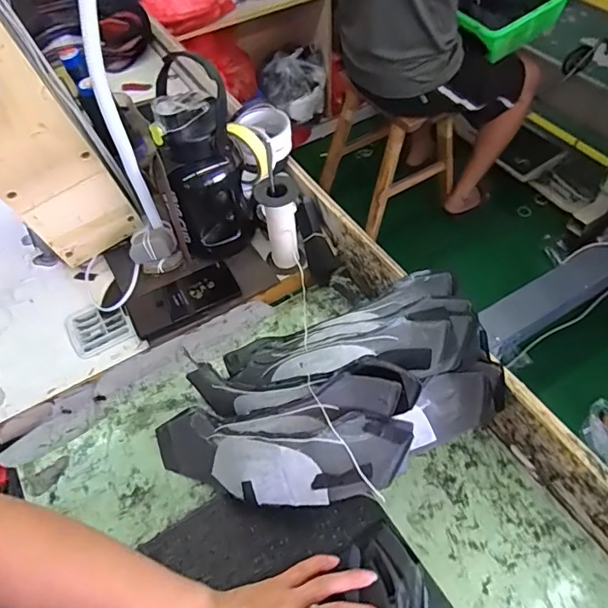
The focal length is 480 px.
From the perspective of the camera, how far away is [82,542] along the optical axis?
352mm

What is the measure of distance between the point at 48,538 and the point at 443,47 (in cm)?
137.5

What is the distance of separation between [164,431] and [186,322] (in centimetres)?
14.9

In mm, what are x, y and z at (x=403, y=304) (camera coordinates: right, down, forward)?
(125, 1, 609)

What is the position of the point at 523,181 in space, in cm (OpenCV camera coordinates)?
(86.1, -48.0, 189.9)

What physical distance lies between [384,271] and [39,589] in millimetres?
497

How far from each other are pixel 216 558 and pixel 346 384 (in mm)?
230

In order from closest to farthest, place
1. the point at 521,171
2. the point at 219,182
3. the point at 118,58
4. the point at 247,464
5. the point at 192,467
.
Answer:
the point at 247,464 < the point at 192,467 < the point at 219,182 < the point at 118,58 < the point at 521,171

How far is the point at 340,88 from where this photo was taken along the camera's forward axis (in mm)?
2085

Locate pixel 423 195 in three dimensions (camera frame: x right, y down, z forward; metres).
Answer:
(0.468, -0.425, 1.890)

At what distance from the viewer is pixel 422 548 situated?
0.53 m

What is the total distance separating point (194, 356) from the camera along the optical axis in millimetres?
691

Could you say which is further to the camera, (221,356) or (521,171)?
(521,171)

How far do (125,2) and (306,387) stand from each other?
1.12 m

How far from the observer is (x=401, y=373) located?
471 mm

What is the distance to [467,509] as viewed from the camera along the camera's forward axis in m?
0.55

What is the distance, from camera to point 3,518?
1.073ft

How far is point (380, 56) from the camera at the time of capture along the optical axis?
1.28m

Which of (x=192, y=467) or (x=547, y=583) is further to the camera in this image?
(x=192, y=467)

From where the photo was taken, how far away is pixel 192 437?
60.2 centimetres

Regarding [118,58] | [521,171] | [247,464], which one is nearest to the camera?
[247,464]

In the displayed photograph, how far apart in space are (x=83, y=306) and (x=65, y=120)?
0.870 feet

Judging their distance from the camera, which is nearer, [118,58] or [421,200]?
[118,58]
